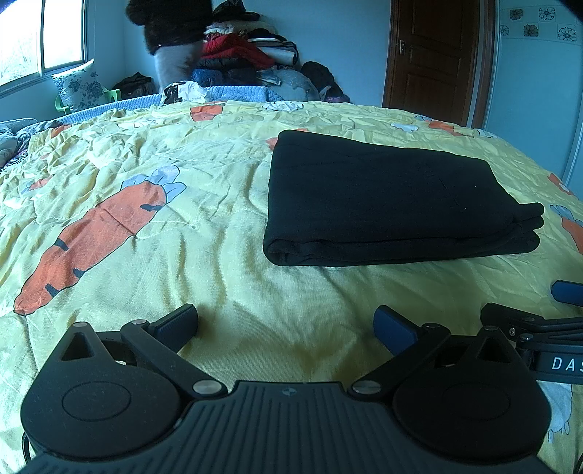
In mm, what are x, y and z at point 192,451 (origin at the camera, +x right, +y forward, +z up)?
(-18, 38, -40)

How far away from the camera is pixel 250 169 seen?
279 millimetres

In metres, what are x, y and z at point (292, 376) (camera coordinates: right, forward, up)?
(0.002, 0.114, -0.061)

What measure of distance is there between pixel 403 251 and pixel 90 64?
8.289 ft

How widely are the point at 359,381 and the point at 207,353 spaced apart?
0.279ft

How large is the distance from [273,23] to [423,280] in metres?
2.505

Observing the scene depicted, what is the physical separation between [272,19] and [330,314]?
2.540 m

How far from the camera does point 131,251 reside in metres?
0.180

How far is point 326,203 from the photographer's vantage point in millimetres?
189

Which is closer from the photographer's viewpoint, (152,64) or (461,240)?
(461,240)

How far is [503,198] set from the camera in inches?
8.13

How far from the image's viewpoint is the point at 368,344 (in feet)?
0.418

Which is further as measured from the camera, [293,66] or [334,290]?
[293,66]

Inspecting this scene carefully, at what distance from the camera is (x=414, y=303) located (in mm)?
148

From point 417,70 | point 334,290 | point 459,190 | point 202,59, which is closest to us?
point 334,290

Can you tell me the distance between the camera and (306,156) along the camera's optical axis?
0.263 m

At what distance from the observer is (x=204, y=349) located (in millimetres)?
124

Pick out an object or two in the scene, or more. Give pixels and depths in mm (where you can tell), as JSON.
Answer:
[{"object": "person", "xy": [171, 32]}, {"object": "floral pillow", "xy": [78, 85]}, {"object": "yellow carrot-print bedspread", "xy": [204, 226], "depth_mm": 203}, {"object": "brown door", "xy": [433, 58], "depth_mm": 1668}]
